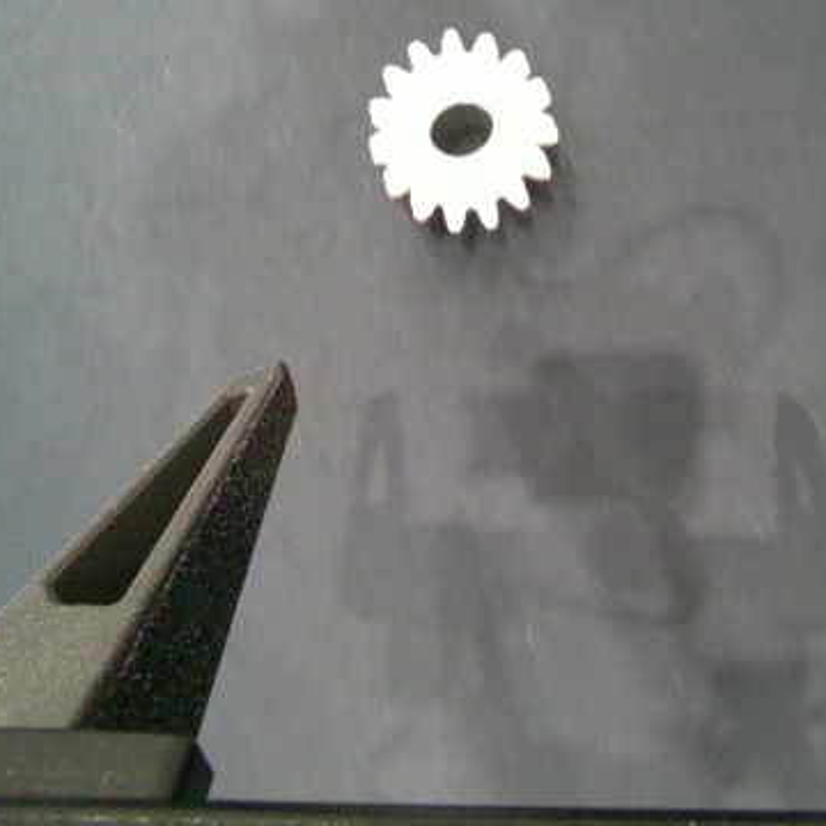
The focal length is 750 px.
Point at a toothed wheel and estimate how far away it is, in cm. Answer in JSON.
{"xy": [462, 138], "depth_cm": 19.2}
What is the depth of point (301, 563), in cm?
20.3
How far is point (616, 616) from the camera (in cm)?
20.0
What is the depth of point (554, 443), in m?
0.199
